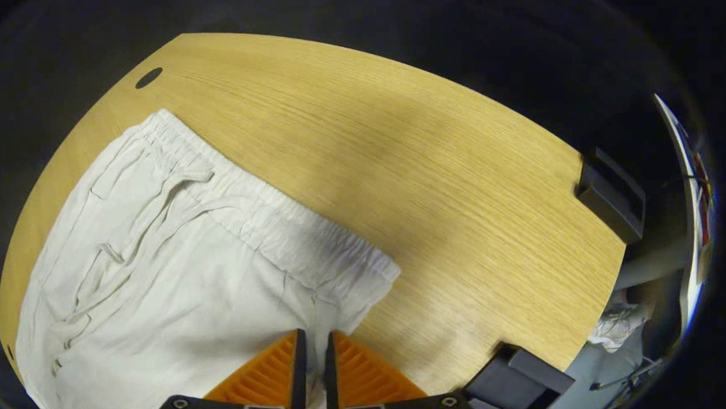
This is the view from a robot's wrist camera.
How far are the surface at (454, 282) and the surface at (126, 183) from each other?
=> 28.5cm
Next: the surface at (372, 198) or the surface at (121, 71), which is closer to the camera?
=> the surface at (372, 198)
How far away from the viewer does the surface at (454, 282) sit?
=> 14.7cm
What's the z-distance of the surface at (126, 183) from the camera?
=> 17.6cm
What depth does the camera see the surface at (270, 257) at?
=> 14.9cm
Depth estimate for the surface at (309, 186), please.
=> 17.5cm
